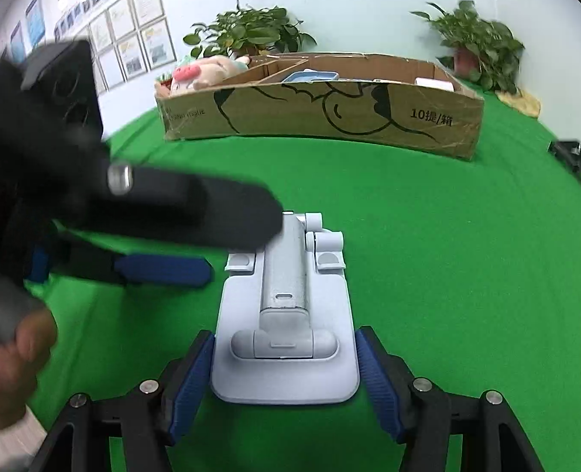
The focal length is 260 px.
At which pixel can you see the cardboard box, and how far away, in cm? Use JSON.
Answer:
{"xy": [322, 108], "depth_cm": 27.4}

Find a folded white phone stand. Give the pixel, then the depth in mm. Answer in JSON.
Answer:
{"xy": [286, 314], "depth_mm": 113}

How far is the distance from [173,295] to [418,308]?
0.153 m

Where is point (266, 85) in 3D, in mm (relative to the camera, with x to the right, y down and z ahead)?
(-26, -176, 269)

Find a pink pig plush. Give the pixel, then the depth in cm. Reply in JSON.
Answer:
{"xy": [203, 73], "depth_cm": 32.7}

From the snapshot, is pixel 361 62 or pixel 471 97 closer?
pixel 471 97

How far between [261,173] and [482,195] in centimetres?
21.8

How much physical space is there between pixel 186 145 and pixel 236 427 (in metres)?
0.350

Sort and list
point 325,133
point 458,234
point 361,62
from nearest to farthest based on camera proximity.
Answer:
point 458,234 < point 325,133 < point 361,62

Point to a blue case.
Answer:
[309, 77]

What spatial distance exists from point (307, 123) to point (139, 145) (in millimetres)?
307

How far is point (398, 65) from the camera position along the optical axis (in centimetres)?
46.7

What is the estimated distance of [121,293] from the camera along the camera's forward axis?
164 millimetres

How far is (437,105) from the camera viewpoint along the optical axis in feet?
0.736

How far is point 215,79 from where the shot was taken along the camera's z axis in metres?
0.336

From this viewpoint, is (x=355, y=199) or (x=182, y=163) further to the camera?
(x=182, y=163)

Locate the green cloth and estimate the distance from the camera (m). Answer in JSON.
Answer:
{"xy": [456, 266], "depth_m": 0.150}

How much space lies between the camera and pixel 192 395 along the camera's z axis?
7.5 cm

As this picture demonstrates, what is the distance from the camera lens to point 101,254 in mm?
133

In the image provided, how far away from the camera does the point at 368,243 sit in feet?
0.564

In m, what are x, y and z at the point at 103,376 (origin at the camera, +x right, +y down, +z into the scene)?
(-0.119, 0.085, 0.117)

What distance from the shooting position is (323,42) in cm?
102.8
